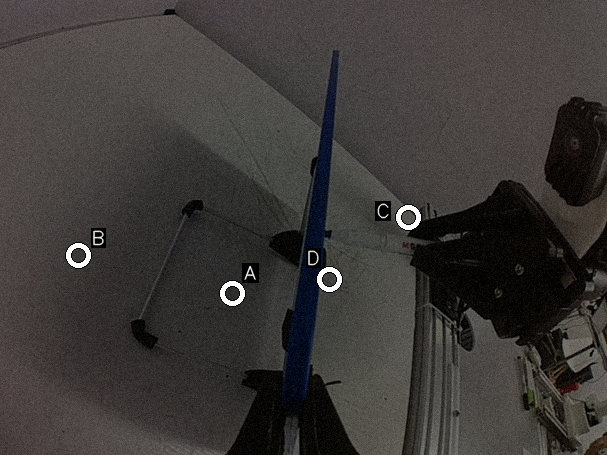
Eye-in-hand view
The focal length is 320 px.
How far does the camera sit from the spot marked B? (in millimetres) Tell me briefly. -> The spot marked B sits about 223 mm away.
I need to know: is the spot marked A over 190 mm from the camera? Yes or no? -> yes
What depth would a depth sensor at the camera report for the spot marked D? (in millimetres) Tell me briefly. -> The camera is 397 mm from the spot marked D.
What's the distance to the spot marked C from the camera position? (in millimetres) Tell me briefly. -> It's roughly 660 mm from the lens.
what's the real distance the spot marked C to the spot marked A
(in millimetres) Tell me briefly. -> They're about 476 mm apart.
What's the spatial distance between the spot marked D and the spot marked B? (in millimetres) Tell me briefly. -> Straight line: 283 mm.
